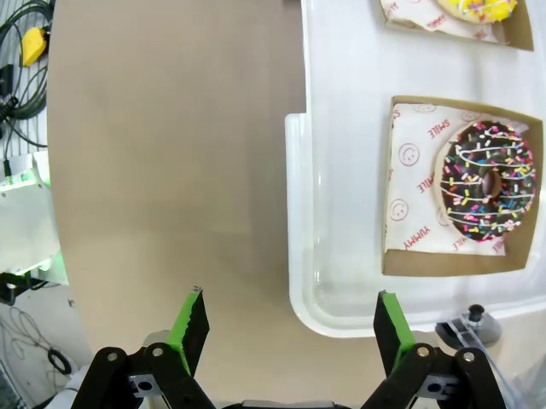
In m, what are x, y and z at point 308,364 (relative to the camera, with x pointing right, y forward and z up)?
(0.035, 0.287, -0.155)

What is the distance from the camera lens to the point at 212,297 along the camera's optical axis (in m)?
0.28

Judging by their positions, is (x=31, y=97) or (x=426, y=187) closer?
(x=426, y=187)

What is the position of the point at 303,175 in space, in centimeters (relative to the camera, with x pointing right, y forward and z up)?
(2.1, 22.2, 2.6)

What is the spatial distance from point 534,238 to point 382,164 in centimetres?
18.4

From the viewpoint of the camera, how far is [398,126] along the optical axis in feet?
0.72

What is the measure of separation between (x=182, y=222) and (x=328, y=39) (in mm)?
195

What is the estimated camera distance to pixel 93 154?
0.26 metres

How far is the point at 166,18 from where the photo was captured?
226 millimetres

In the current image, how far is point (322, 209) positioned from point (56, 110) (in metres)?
0.29

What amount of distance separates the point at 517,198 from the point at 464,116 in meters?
0.08

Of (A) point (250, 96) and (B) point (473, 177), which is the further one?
(A) point (250, 96)

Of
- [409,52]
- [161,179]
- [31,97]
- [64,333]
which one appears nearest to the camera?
[409,52]

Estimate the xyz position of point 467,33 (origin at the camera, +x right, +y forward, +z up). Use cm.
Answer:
(15.6, 18.4, 14.4)

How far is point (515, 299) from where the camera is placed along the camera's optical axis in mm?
229

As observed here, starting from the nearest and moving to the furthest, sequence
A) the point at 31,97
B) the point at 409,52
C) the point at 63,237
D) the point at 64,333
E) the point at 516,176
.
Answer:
the point at 516,176
the point at 409,52
the point at 63,237
the point at 31,97
the point at 64,333

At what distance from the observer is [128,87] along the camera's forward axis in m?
0.24

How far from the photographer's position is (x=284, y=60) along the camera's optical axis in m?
0.23

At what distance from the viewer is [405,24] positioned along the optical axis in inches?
7.17

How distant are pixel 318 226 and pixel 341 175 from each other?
0.04m

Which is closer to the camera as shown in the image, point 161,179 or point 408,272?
point 408,272

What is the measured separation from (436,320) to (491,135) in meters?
0.16

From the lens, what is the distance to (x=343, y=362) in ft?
0.93
